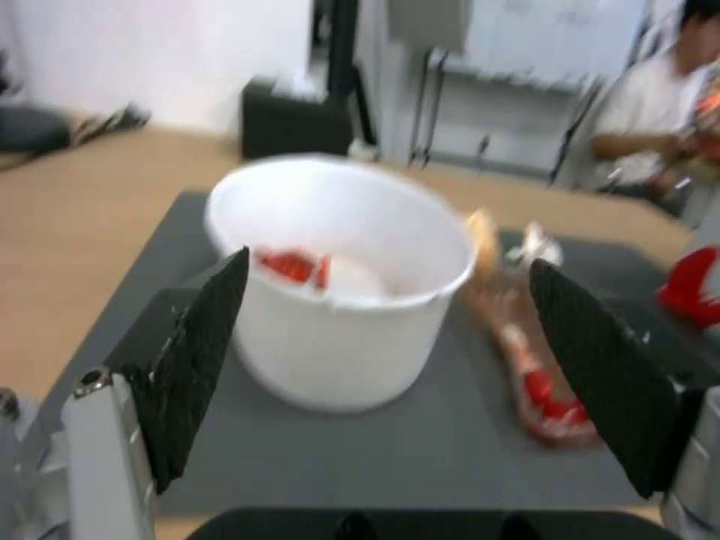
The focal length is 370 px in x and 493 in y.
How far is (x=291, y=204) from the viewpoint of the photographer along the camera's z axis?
407 millimetres

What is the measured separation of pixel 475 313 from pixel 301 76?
1.730 feet

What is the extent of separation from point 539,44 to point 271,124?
9.304 feet

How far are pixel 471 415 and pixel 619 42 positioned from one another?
3523 mm

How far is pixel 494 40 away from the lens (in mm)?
2708

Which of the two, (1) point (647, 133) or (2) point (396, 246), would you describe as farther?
(1) point (647, 133)

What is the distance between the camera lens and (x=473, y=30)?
104.79 inches

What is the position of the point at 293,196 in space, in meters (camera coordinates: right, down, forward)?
(-0.073, -0.062, 0.406)

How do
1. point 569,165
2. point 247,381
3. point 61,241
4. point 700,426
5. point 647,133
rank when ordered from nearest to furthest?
point 700,426
point 247,381
point 61,241
point 647,133
point 569,165

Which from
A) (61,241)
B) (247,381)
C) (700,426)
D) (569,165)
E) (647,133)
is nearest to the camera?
(700,426)

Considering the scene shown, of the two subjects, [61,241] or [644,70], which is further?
[644,70]

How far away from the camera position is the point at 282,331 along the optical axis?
0.252m

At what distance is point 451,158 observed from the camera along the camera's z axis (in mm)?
3119

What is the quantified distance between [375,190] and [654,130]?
6.781 feet

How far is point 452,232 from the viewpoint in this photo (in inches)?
13.36

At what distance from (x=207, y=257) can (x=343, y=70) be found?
585mm

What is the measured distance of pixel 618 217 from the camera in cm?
78.5

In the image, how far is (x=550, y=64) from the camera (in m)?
2.824

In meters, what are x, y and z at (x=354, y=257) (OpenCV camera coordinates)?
(-0.005, -0.011, 0.429)

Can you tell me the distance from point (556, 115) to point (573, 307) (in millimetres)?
3543

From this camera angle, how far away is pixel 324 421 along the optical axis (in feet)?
0.916

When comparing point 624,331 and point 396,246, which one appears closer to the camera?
point 624,331

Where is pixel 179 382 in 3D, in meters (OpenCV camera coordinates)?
(-0.042, 0.020, 0.085)
